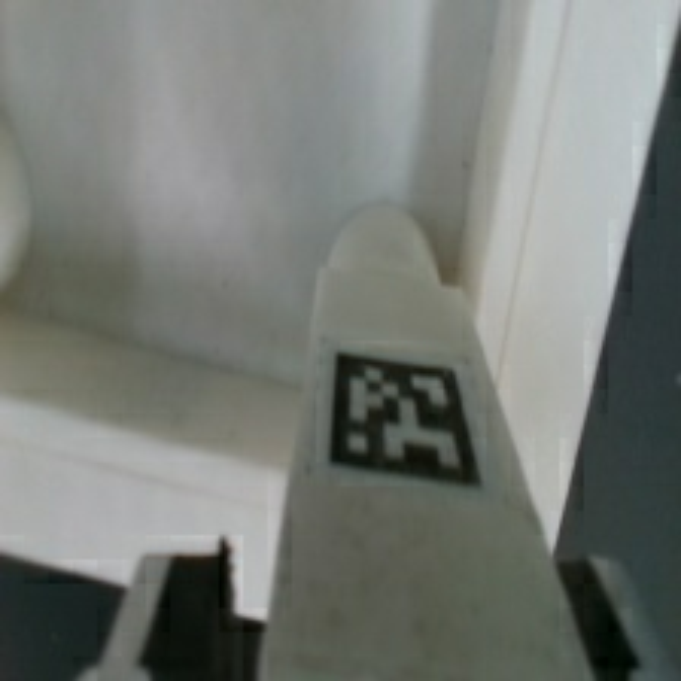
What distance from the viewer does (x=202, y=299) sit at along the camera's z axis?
14.0 cm

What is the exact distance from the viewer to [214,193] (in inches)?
5.25

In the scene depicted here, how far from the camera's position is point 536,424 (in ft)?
0.376

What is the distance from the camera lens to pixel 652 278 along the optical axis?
0.441 ft

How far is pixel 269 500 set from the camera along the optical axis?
123 mm

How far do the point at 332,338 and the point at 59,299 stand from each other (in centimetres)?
10.0

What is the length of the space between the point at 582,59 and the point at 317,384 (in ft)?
0.215

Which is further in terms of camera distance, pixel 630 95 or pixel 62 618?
pixel 62 618

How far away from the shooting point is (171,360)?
142mm

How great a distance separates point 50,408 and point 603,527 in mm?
161

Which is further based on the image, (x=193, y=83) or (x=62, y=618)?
(x=62, y=618)

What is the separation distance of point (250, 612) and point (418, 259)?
6.9 centimetres

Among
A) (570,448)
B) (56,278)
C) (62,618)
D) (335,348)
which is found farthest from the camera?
(62,618)

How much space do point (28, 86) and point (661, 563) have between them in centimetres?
20.5

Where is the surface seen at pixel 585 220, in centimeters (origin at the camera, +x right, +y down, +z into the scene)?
(5.1, -1.4, 10.3)

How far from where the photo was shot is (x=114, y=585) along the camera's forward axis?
16.8cm

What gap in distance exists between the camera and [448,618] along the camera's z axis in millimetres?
51

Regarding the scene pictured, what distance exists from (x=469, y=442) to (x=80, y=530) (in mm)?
106

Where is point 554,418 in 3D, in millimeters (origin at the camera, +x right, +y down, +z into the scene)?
(49, 11, 114)

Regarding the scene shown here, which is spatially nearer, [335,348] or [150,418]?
[335,348]

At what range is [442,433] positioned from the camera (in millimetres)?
71

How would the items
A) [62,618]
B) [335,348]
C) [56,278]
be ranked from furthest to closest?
[62,618] > [56,278] > [335,348]

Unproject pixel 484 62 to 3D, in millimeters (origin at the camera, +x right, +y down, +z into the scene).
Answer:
(35, -39, 122)
